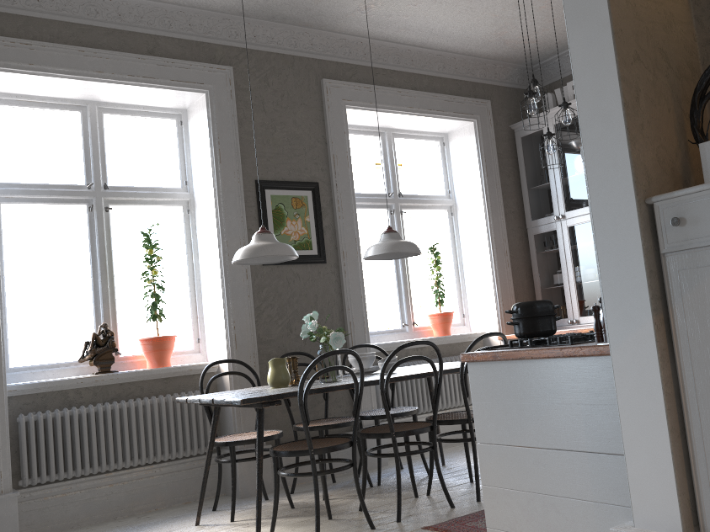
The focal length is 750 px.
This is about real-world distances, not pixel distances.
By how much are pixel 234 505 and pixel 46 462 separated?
1.21 meters

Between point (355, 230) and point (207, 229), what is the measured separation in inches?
44.8

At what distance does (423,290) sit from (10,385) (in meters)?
7.27

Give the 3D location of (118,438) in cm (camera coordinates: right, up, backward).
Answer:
(-147, -108, -471)

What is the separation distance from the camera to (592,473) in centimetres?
248

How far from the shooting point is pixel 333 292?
558cm

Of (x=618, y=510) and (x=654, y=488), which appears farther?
(x=618, y=510)

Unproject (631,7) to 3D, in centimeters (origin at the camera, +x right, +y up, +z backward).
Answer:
(89, 83, -236)

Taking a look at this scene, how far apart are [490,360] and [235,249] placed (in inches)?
107

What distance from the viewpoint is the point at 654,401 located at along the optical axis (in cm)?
221

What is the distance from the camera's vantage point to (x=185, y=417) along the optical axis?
4.96 metres

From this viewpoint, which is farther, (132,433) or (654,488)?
(132,433)

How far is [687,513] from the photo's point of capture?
216 centimetres

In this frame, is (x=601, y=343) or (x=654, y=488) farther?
(x=601, y=343)

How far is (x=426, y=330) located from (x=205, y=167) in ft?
7.91

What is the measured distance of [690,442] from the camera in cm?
217

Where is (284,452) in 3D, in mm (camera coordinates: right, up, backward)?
(-347, -919, -3696)

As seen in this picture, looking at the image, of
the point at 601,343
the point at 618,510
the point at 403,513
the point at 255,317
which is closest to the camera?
the point at 618,510

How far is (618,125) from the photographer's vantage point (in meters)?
2.29

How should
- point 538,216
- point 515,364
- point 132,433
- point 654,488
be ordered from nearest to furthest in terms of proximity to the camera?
point 654,488 → point 515,364 → point 132,433 → point 538,216

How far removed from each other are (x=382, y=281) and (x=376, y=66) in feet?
16.3

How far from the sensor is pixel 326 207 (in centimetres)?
565

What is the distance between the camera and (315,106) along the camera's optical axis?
572 cm
